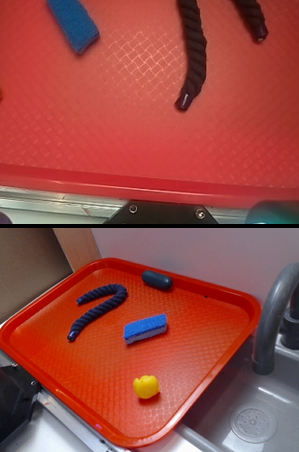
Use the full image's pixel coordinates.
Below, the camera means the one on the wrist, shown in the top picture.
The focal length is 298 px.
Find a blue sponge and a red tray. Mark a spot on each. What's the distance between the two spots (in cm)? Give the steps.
Blue sponge: at (72, 14), depth ≈ 27.0 cm
Red tray: at (138, 168), depth ≈ 28.2 cm
Gap in the image plane ≈ 15.5 cm
Depth gap = 28.2 − 27.0 = 1.2 cm
Distance = √(gap in the image plane² + depth gap²) = √(15.5² + 1.2²) = 15.5 cm
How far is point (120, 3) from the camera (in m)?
0.29
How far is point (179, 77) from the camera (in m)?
0.29
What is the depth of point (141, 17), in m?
0.29
